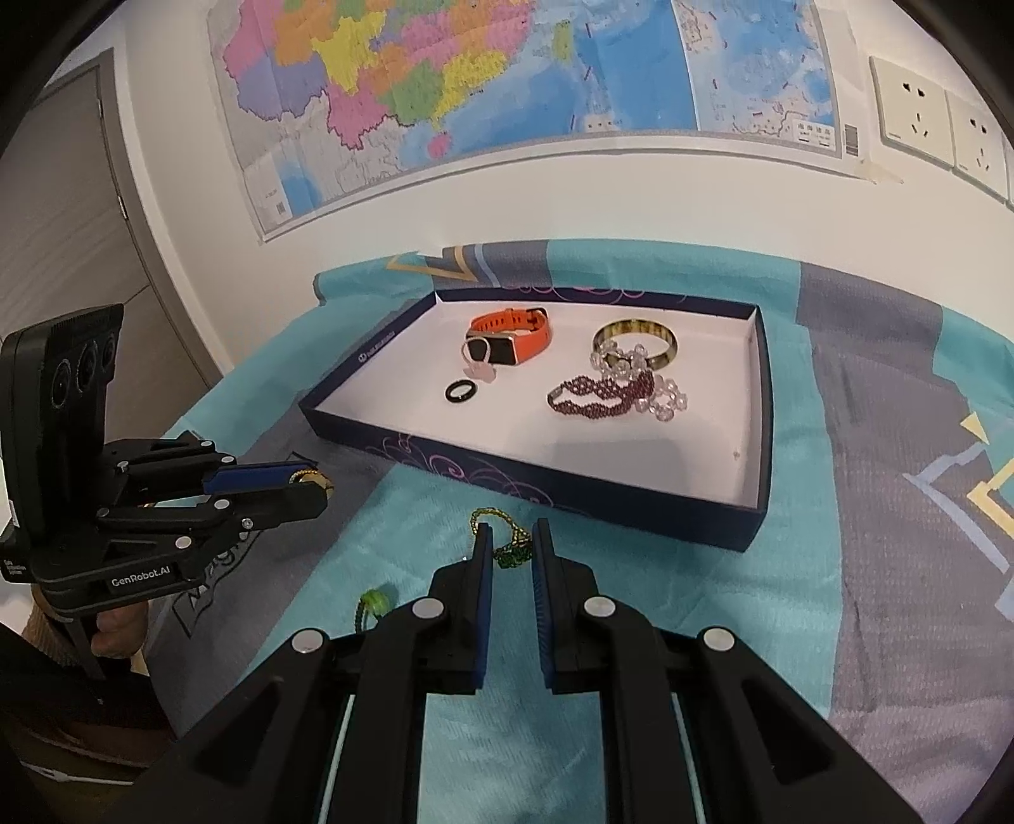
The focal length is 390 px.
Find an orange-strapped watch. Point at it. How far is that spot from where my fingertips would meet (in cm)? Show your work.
Where the fingertips would meet: at (512, 545), depth: about 12.9 cm
Orange-strapped watch: at (508, 336), depth: about 27.0 cm
Ahead = object depth - fingertip depth = 27.0 - 12.9 = 14.1 cm
Right of the fingertips: about -0.1 cm
Down from the fingertips: about -10.9 cm
Total distance = sqrt(ahead^2 + right^2 + down^2) = sqrt(14.1^2 + (-0.1)^2 + (-10.9)^2) = 17.8 cm
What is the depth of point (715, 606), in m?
0.130
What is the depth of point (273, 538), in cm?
21.0
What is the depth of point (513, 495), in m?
0.195
